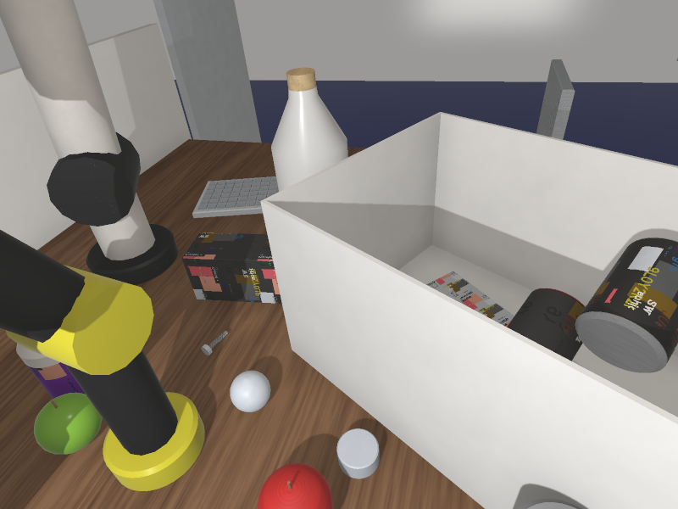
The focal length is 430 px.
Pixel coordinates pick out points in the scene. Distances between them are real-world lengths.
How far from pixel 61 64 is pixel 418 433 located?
581mm

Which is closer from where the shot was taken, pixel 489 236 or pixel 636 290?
pixel 636 290

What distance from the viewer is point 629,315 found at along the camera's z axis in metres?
0.359

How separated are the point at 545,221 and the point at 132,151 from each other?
0.603 m

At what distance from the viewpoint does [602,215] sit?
1.599 ft

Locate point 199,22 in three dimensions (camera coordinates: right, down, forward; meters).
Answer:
(-0.684, -1.137, 2.120)

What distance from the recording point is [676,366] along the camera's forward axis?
19.34 inches

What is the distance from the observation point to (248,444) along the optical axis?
458mm

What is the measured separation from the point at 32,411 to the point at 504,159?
2.122ft

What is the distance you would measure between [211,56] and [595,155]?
2.214m

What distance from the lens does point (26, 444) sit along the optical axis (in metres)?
0.476

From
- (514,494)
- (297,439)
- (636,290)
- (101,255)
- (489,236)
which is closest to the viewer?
(514,494)

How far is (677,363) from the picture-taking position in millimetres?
494

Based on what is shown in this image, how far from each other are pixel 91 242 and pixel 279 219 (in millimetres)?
553

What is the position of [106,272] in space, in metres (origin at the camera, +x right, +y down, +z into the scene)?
(-0.357, 0.028, 0.664)

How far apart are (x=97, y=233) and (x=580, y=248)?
2.219 ft

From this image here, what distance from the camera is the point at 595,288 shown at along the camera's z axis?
0.536 metres

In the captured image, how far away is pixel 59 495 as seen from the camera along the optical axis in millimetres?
430

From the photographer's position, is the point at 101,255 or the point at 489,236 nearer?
the point at 489,236

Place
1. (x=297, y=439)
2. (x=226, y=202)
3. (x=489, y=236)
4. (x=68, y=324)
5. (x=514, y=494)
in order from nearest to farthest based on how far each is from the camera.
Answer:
(x=68, y=324) < (x=514, y=494) < (x=297, y=439) < (x=489, y=236) < (x=226, y=202)

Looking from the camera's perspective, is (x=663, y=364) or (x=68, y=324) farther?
(x=663, y=364)

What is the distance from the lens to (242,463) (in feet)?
1.448

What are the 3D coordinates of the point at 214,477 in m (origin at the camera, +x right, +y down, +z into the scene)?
(-0.124, 0.223, 0.432)
